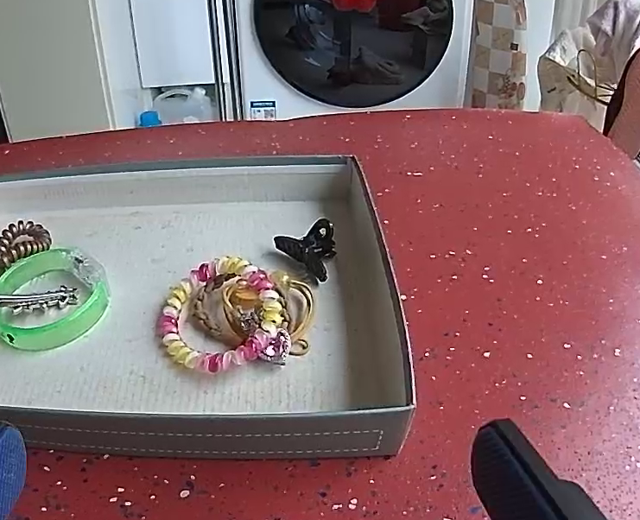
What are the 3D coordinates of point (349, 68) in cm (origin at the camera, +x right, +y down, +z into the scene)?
(8.3, -48.2, 128.8)

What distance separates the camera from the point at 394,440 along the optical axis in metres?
0.212

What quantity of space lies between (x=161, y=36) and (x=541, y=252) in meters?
1.192

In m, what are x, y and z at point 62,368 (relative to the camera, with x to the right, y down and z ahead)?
(-0.131, 0.056, 0.246)

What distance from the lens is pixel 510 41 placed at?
130.6 centimetres

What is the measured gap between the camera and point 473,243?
1.146 feet

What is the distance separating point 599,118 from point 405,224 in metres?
0.846

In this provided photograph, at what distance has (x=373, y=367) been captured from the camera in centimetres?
25.6

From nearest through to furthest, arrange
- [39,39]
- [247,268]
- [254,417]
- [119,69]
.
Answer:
[254,417] → [247,268] → [39,39] → [119,69]

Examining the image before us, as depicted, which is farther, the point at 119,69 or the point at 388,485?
the point at 119,69

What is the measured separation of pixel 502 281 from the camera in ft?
1.047

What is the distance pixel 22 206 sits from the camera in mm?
359

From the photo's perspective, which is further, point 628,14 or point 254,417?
point 628,14

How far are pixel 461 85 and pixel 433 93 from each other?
0.087m

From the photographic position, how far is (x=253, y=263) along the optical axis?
1.049 ft

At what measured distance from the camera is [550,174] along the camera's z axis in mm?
431

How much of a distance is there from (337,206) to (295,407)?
17.0 cm

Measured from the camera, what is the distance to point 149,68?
128.9 cm

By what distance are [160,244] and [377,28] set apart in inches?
42.73

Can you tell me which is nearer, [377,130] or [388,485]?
[388,485]

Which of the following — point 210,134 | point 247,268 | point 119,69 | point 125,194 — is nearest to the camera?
point 247,268

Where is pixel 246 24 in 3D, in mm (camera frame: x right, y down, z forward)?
(-165, -575, 1199)

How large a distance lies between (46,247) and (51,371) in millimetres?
107
